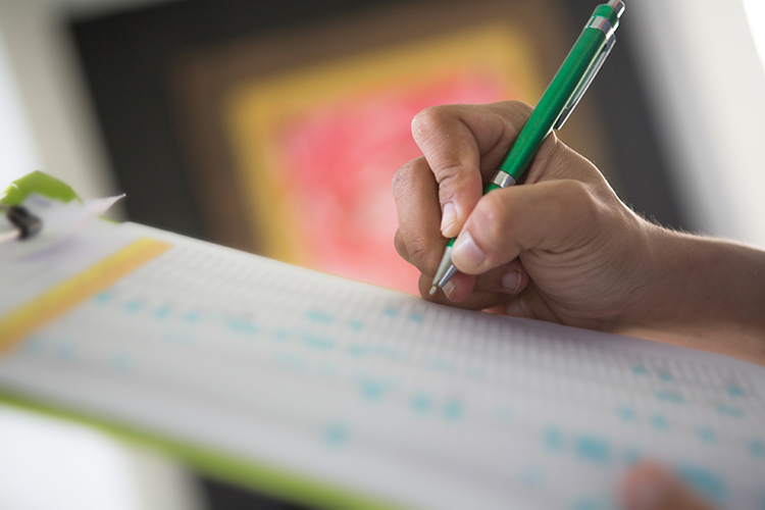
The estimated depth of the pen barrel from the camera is 190 mm.
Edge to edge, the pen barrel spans 9 mm.
